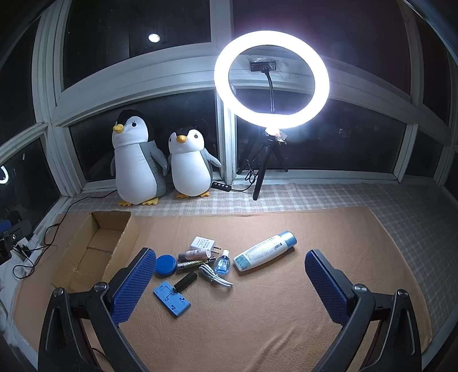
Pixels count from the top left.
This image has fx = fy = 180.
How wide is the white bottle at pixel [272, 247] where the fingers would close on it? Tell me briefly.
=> Something like 4.2 centimetres.
